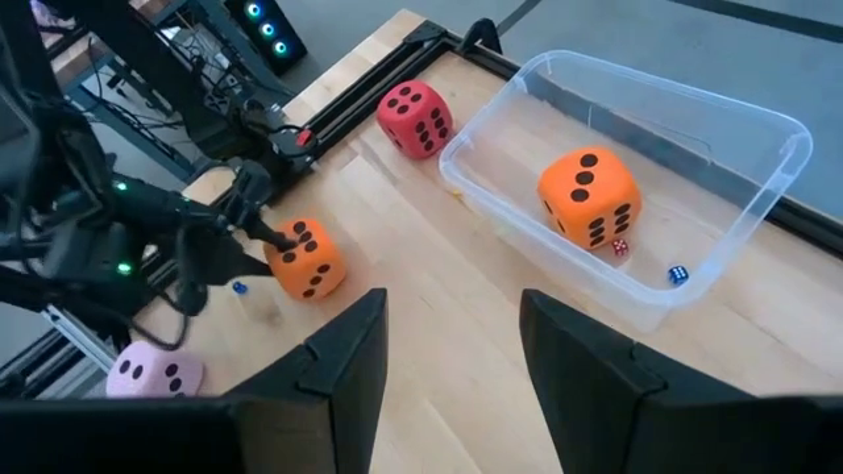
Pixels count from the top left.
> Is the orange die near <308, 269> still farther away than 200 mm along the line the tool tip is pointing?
yes
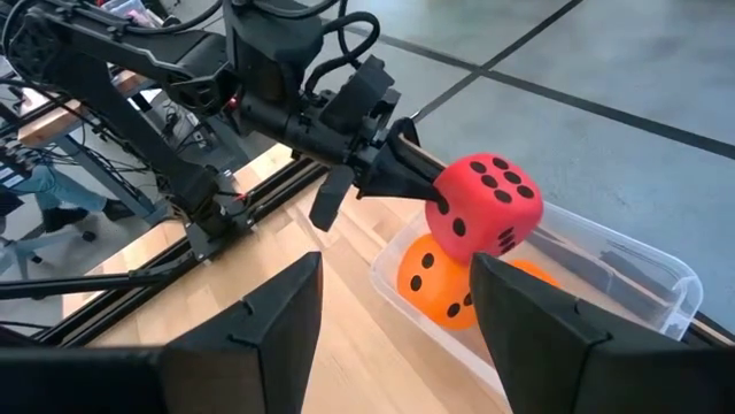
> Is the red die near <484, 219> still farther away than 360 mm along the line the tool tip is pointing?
no
